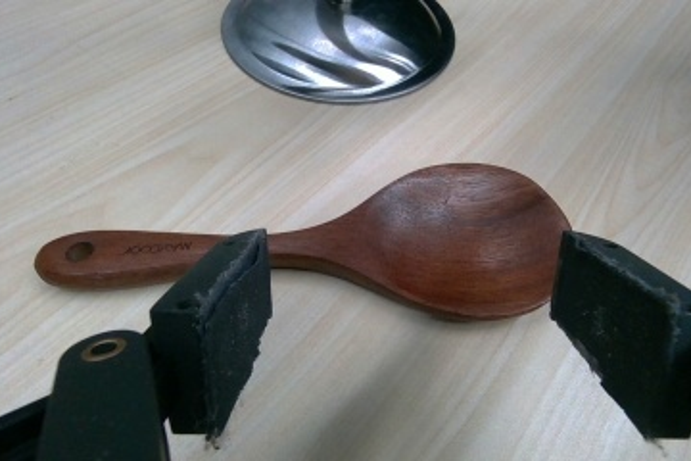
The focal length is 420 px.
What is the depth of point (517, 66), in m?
0.27
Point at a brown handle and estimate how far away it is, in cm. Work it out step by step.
Pixel: (96, 258)
Opposite edges: (129, 231), (129, 285)
Apparent size = 285 - 231 = 54 px
Physical size ~ 2.2 cm
Depth = focal length * physical size / apparent size = 420 * 2.2 / 54 = 17.1 cm
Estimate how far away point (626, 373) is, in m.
0.08
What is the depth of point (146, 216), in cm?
18.6
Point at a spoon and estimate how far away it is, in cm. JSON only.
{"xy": [448, 242], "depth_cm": 18.6}
